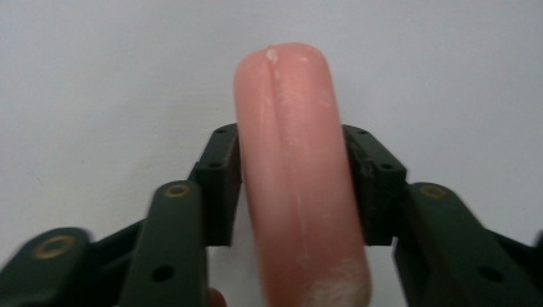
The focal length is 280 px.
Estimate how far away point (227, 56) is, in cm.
13.6
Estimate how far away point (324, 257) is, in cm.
7.1
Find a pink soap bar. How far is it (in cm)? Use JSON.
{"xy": [302, 201], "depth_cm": 7.3}
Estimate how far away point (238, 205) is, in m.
0.118
